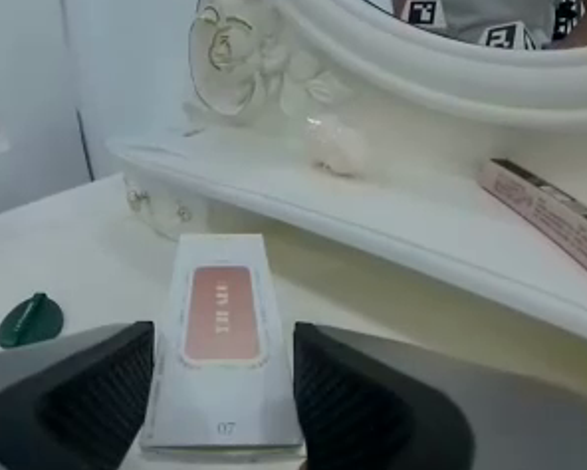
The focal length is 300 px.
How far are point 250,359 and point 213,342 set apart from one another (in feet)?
0.049

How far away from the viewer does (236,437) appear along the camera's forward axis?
0.087 m

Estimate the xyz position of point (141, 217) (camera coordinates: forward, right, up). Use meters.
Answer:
(0.303, -0.167, 0.016)

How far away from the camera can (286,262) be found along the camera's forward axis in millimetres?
279

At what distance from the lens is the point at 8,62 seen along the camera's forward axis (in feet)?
1.687

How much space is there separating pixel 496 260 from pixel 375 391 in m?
0.108

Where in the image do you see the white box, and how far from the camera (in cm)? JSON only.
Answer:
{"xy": [223, 330], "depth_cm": 11.0}

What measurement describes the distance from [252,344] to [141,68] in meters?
0.558

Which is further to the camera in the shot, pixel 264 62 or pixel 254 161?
pixel 264 62

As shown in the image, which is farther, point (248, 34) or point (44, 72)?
point (44, 72)

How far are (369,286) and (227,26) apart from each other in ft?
0.949

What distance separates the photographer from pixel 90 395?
61 millimetres

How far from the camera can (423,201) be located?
190 millimetres

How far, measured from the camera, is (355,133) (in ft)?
0.670

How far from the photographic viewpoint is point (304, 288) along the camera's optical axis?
254mm

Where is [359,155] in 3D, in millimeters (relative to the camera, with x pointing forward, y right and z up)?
(203, 47, 53)

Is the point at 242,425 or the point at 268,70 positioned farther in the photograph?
the point at 268,70

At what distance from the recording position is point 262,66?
0.891 feet
